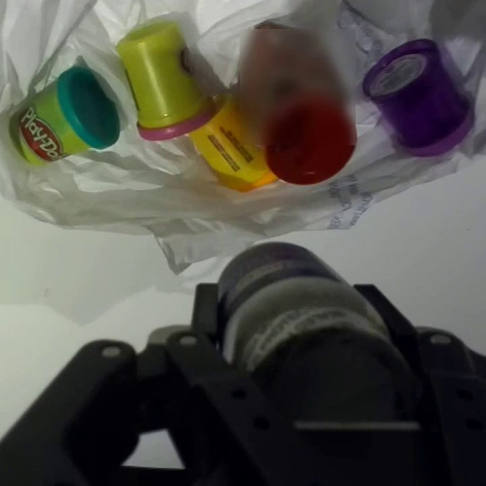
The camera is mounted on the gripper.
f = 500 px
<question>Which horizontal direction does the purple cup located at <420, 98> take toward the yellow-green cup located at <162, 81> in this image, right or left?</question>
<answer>left</answer>
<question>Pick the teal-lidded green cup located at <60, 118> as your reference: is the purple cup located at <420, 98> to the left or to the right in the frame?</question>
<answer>right</answer>
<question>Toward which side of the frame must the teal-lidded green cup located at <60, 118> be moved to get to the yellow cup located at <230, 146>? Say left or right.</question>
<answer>right</answer>
